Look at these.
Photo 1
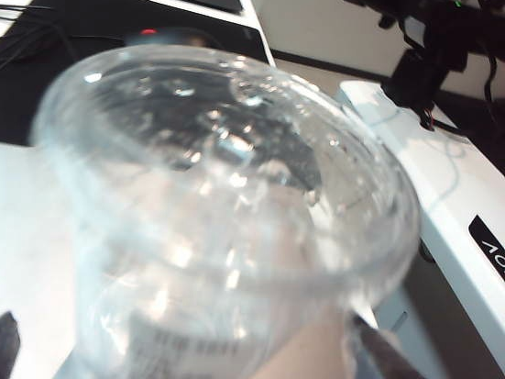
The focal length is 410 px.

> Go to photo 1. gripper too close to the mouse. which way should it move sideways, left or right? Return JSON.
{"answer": "right"}
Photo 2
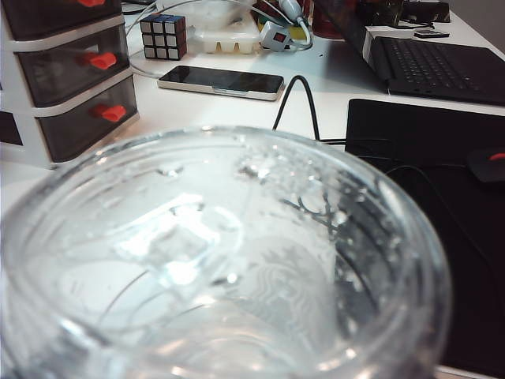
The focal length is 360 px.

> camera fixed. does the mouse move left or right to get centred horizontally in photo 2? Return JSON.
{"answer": "left"}
